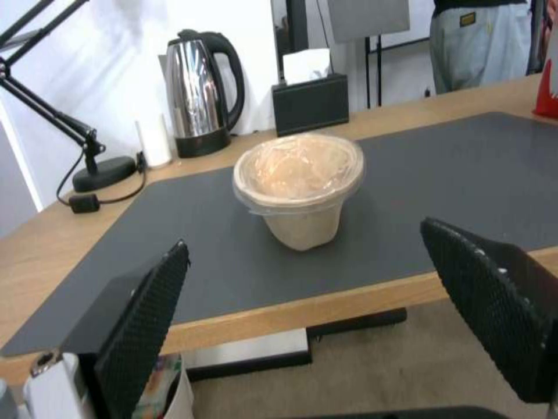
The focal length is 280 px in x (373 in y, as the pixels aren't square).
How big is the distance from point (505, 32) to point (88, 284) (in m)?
1.380

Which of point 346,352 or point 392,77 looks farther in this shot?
point 392,77

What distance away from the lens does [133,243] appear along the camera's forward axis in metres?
0.410

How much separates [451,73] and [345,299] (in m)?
1.196

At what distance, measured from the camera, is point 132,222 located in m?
0.470

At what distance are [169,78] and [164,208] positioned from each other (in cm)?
33.9

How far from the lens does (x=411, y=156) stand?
0.492 metres

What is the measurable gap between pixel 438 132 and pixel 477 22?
2.453 ft

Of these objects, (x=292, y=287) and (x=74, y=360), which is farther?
(x=292, y=287)

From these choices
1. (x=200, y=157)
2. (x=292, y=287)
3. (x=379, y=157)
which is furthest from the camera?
(x=200, y=157)

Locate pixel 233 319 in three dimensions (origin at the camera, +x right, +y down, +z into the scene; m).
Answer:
(-0.042, 0.072, 0.256)

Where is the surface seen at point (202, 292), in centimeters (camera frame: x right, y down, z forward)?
(-8.0, 6.0, 29.1)

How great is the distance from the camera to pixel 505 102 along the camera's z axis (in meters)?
0.688

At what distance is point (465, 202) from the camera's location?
1.124 feet

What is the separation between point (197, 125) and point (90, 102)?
395 millimetres

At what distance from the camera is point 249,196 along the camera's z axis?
29.0 centimetres

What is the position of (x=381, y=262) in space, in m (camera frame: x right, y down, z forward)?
(0.100, 0.036, 0.281)

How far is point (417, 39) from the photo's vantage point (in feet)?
7.864

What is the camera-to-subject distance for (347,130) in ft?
2.301

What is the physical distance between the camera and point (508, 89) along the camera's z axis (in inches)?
31.12

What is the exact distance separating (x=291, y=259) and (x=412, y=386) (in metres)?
1.080

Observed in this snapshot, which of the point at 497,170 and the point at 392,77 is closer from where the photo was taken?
the point at 497,170

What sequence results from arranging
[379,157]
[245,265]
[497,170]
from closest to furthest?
1. [245,265]
2. [497,170]
3. [379,157]
